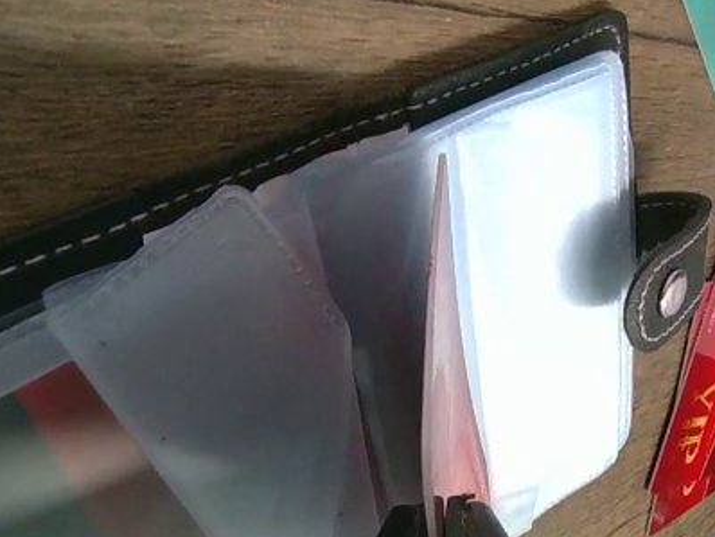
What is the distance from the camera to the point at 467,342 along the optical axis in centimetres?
11.8

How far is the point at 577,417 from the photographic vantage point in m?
0.147

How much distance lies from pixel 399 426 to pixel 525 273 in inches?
1.39

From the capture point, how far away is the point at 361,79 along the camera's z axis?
0.346ft

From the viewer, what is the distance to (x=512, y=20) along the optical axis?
0.394 feet

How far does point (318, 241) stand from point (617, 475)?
13.6 centimetres

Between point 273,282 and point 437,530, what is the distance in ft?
0.120

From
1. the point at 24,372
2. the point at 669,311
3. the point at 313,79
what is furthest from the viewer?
the point at 669,311

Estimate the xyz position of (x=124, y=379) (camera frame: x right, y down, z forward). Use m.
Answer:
(-0.026, 0.012, 0.081)

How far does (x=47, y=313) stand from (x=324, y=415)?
3.9 cm

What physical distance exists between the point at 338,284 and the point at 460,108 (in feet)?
0.114

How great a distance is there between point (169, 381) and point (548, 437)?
0.290 ft

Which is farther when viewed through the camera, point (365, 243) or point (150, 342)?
point (365, 243)

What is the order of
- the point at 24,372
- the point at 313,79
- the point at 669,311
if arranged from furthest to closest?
the point at 669,311, the point at 313,79, the point at 24,372

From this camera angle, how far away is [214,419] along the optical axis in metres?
0.088

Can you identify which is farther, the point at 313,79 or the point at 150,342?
the point at 313,79

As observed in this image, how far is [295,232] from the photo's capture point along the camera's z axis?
93mm

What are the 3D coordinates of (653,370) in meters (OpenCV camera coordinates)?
(0.081, 0.028, 0.185)

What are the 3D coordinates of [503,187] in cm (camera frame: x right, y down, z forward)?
(2.4, -1.3, 11.4)

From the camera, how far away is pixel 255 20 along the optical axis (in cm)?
9.4

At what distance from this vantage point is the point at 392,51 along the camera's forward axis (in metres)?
0.107

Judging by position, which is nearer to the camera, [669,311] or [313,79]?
[313,79]

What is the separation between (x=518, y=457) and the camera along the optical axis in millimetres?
138
